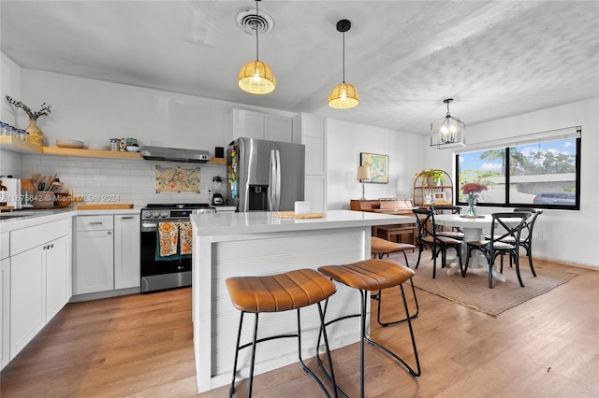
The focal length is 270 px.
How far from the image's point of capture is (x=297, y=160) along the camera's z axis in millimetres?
3695

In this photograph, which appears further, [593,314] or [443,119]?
[443,119]

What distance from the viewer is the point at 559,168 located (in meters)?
4.20

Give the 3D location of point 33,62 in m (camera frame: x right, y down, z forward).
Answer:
(-2.77, -1.42, 2.76)

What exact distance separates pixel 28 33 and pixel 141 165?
150cm

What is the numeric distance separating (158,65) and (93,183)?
1566mm

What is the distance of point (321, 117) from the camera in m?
4.34

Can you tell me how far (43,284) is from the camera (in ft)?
6.25

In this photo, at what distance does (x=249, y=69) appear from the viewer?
1.77 metres

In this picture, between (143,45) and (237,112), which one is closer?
(143,45)

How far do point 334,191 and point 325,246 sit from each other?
3368 mm

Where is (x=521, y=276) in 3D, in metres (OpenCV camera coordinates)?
(2.81, 0.98, 3.35)

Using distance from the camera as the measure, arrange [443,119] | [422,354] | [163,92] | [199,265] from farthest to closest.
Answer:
[443,119] → [163,92] → [422,354] → [199,265]

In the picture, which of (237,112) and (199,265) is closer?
(199,265)

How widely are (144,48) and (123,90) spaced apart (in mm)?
1031

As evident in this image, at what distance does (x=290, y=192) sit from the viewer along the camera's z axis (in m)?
3.63

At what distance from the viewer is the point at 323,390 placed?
53.6 inches

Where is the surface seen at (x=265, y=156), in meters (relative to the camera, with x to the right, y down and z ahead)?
(-0.44, -0.55, 3.44)

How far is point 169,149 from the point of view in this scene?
3.15m

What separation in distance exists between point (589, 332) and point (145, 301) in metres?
3.72

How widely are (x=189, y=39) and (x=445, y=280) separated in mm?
3725

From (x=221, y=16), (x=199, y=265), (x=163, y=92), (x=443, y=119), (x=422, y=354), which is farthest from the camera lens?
(x=443, y=119)

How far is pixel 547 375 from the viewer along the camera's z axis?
59.8 inches
